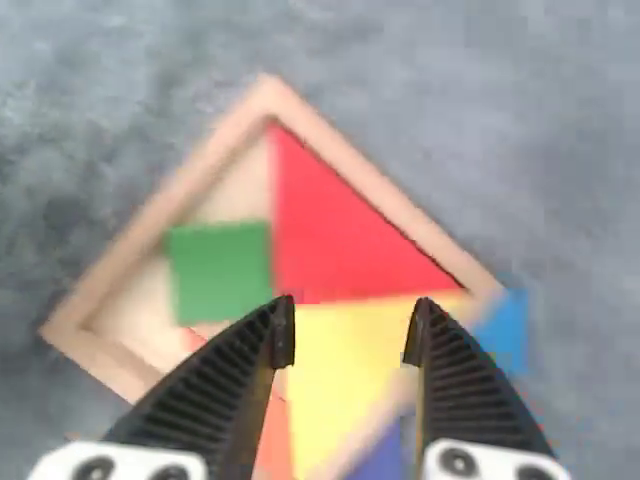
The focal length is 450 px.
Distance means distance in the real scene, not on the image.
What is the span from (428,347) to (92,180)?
129 mm

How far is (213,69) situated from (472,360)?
129mm

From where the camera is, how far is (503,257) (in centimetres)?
17.8

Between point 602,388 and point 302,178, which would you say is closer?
point 302,178

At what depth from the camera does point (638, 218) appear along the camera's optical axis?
0.598 ft

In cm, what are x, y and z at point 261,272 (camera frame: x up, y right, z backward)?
(-1.4, -1.9, -16.4)

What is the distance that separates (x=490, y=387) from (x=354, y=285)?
77mm

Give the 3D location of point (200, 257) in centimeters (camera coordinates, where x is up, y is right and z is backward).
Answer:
(-0.8, -4.1, -16.3)

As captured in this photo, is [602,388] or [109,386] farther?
[602,388]

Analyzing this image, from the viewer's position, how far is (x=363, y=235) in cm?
16.4

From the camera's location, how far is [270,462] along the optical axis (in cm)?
16.9

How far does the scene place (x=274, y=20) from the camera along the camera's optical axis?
0.165 metres

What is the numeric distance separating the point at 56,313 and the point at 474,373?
0.457ft

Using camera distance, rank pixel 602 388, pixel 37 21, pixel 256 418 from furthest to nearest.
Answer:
pixel 602 388 → pixel 37 21 → pixel 256 418

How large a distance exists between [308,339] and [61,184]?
10.5 cm

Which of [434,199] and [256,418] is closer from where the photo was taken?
[256,418]

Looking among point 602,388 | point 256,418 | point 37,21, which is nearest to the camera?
point 256,418

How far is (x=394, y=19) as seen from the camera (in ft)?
0.551

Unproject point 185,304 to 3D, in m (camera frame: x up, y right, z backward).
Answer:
(-0.025, -0.047, -0.164)

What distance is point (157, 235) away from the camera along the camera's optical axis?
0.536 feet

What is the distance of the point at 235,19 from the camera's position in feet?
0.538

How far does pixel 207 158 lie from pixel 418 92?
0.082 m

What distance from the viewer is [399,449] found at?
0.173 meters
